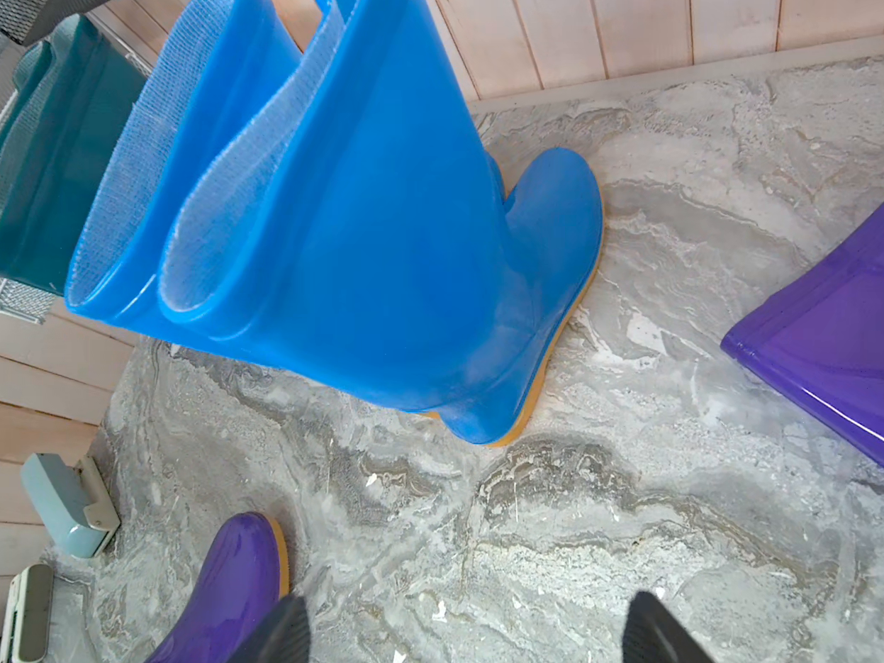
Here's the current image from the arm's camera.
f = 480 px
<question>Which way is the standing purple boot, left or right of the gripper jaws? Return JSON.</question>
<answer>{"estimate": "left"}</answer>
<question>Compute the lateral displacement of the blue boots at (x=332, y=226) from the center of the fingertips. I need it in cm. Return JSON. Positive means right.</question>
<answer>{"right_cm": -4.9}</answer>
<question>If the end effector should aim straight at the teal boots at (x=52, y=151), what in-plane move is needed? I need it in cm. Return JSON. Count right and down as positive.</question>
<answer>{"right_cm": -24.9, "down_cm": -6.1}</answer>
